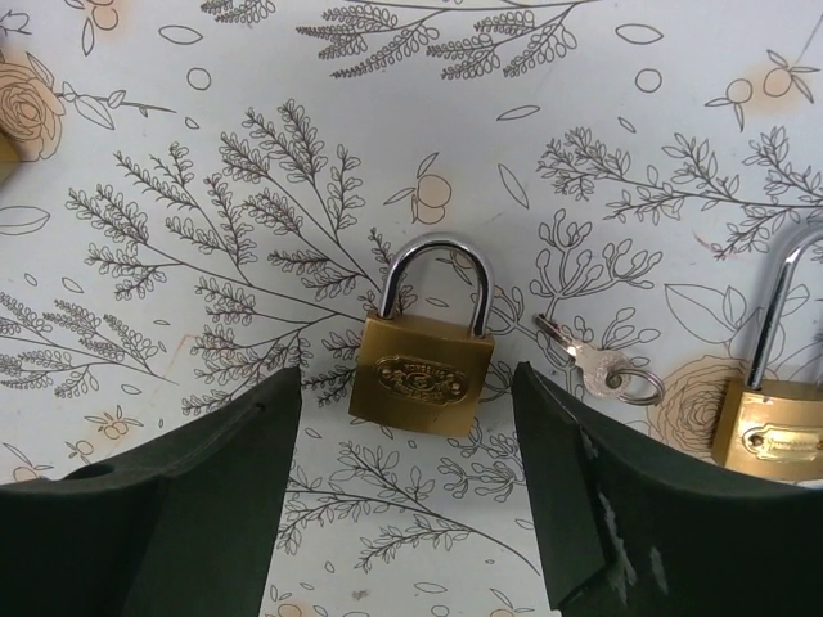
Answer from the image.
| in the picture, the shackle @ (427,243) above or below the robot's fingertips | Above |
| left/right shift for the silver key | Right by 5.5 cm |
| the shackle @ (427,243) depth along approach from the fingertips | 2.5 cm |
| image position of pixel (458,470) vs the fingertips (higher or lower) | Lower |
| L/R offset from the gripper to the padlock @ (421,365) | Right by 0.4 cm |
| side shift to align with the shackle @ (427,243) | Right by 0.6 cm |
